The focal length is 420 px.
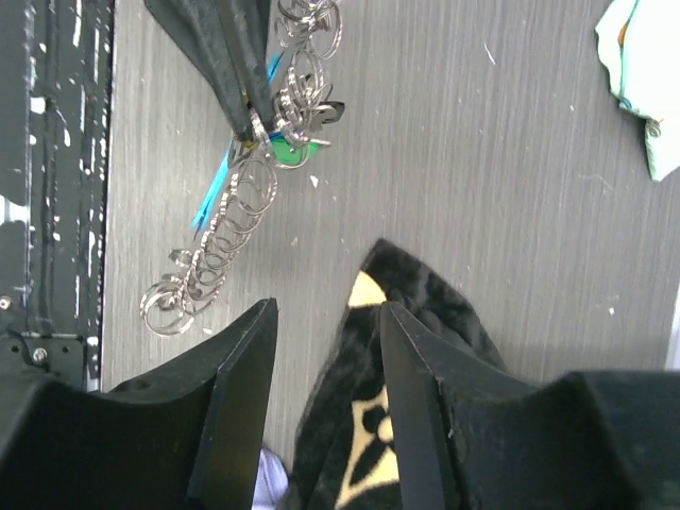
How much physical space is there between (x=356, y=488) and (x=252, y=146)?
0.321m

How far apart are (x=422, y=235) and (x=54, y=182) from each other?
0.361 m

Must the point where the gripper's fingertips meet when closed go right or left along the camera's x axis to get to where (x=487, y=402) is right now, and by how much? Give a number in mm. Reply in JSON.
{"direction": "right", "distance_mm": 19}

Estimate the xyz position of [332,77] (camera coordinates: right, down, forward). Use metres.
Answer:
(-0.002, -0.183, 0.417)

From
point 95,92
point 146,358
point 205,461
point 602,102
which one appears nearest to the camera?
point 205,461

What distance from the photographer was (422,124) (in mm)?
446

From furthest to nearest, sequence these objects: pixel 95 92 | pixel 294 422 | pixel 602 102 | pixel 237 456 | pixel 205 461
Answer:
pixel 602 102, pixel 294 422, pixel 95 92, pixel 237 456, pixel 205 461

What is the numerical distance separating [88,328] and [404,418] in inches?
15.05

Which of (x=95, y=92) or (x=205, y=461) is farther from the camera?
(x=95, y=92)

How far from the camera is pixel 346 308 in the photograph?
17.55 inches

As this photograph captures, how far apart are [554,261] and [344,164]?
0.941 ft

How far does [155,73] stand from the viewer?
0.378 meters

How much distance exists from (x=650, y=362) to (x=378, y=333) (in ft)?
1.330

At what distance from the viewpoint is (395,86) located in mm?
434

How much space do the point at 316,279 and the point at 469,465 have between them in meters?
0.380

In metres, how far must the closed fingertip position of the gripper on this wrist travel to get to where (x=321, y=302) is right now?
0.294

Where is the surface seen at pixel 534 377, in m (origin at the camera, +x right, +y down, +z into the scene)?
(0.252, 0.148, 0.520)

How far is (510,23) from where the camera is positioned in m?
0.456

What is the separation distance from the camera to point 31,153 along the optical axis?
361mm

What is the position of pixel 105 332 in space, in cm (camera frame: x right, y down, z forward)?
(-21.7, 6.9, 39.4)

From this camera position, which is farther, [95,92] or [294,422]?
[294,422]

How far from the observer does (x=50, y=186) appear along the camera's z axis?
0.368 meters

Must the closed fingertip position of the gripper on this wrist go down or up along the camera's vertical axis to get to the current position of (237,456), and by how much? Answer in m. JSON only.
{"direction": "down", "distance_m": 0.024}

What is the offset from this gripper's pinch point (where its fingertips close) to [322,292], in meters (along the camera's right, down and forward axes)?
(-0.010, 0.017, 0.292)

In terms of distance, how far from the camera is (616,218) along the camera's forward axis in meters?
0.521

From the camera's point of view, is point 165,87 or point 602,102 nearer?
point 165,87

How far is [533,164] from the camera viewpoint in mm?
484
